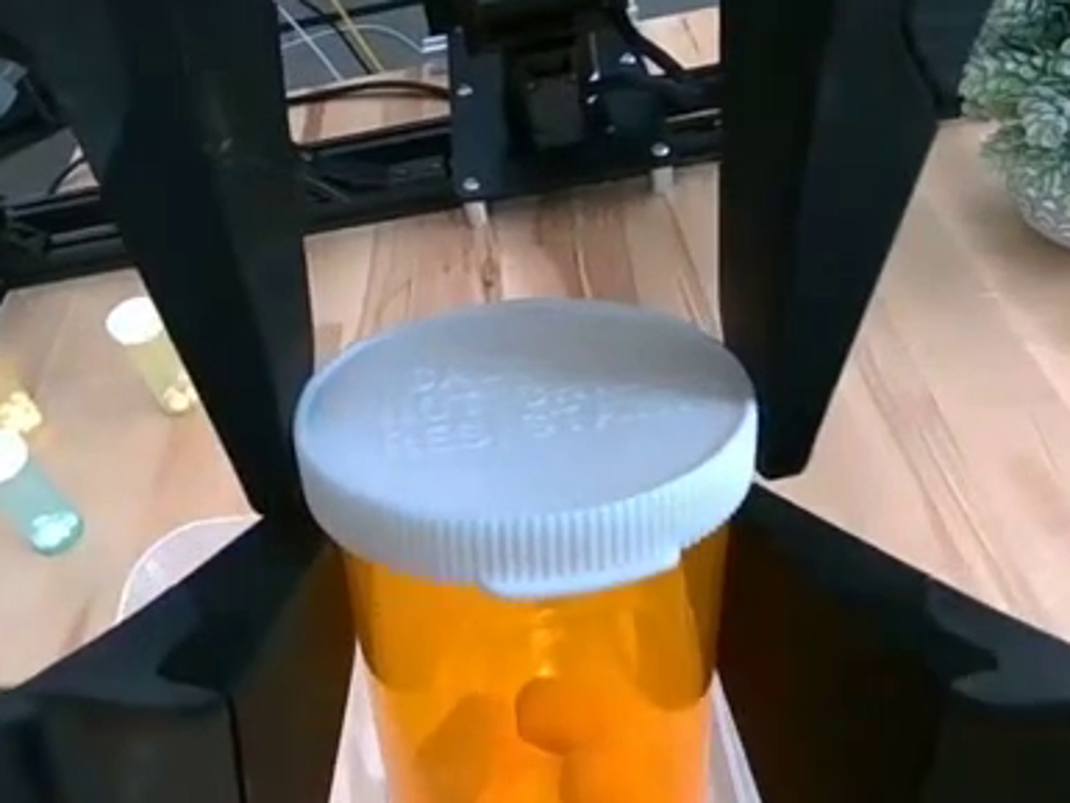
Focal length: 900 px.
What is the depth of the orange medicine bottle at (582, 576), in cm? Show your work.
Actual size ≈ 3.5 cm
Endpoints: (348, 576), (721, 576)
Apparent size = 721 - 348 = 373 px
Distance from the camera = focal length * actual size / apparent size = 900 * 3.5 / 373 = 8.4 cm
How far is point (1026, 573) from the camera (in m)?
0.31
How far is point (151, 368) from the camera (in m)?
0.44
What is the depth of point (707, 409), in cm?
8.2
